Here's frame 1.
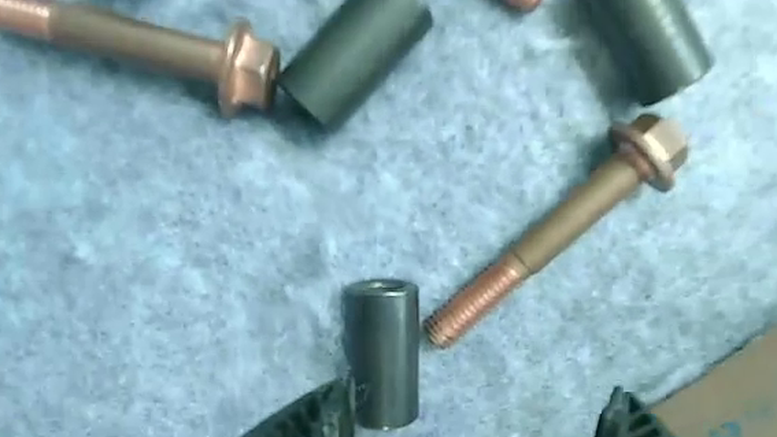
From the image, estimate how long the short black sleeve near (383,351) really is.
1.4 inches
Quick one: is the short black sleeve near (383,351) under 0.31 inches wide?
No
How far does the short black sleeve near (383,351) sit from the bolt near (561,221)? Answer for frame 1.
2.1 inches
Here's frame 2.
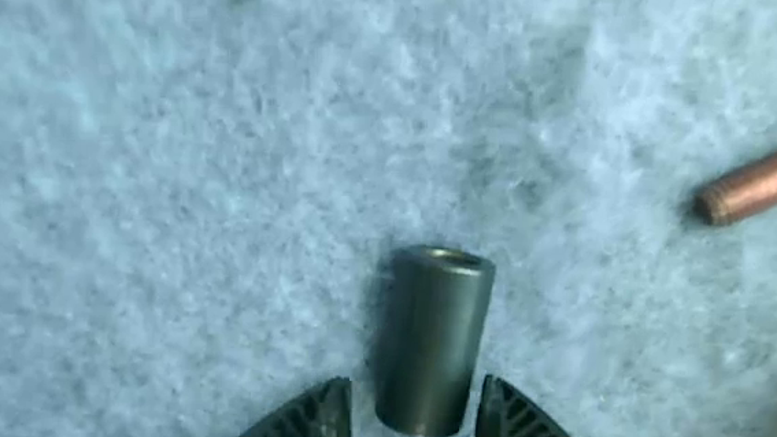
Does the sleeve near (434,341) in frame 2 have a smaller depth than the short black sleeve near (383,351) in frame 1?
Yes
